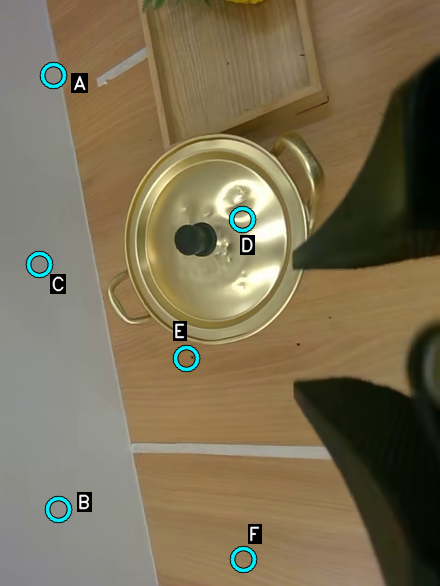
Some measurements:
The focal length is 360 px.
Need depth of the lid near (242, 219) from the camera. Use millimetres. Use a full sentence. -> Along the camera's viewing axis, the lid near (242, 219) is 276 millimetres out.
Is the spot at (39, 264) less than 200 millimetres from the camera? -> no
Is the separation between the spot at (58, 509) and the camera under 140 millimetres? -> no
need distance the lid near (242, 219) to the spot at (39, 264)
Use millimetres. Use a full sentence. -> Measured point to point, the lid near (242, 219) and the spot at (39, 264) are 237 millimetres apart.
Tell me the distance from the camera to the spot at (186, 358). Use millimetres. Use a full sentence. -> The camera sees the spot at (186, 358) at a depth of 399 millimetres.
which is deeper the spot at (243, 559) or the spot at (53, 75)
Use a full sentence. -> Of the spot at (243, 559) and the spot at (53, 75), the camera is farther from the spot at (53, 75).
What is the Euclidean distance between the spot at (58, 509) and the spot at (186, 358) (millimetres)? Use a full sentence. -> The spot at (58, 509) and the spot at (186, 358) sit about 193 millimetres from each other.
